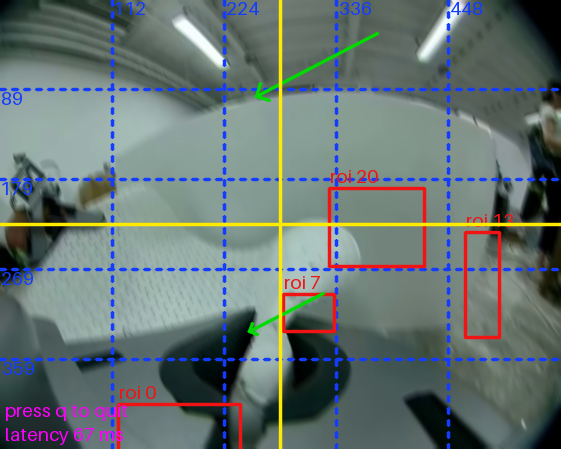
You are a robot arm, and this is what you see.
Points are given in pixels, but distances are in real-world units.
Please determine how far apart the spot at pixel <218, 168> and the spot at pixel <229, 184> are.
50 mm
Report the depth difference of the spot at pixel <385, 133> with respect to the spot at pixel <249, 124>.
-53 mm
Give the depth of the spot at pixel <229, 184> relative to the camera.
336 mm
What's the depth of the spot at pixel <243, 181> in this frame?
327 mm
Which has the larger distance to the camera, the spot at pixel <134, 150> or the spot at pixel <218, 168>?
the spot at pixel <134, 150>
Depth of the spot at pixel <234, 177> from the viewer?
329 mm
